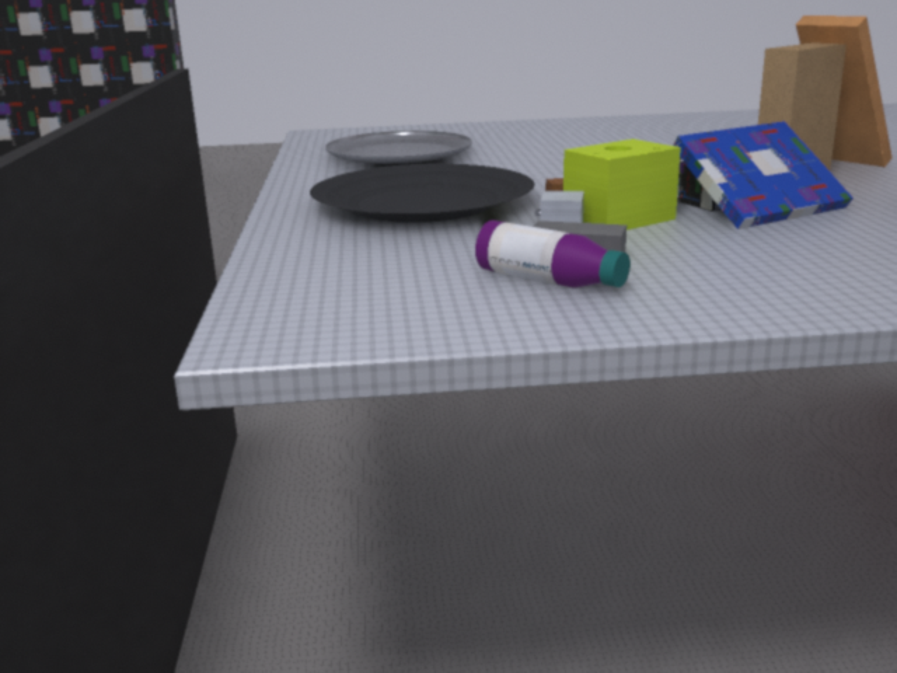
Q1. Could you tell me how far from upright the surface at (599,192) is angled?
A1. about 0°

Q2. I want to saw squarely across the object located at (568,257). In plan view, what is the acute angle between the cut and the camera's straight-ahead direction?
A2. about 39°

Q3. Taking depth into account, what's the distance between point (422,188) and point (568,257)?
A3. about 43.2cm

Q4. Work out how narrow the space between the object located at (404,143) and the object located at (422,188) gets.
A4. about 8.9cm

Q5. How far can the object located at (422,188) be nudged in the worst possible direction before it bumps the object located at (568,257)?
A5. about 12.2cm

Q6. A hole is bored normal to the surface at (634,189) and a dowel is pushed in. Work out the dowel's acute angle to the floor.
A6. about 0°

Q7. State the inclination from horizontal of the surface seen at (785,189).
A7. about 33°

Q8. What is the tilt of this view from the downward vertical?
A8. about 68°

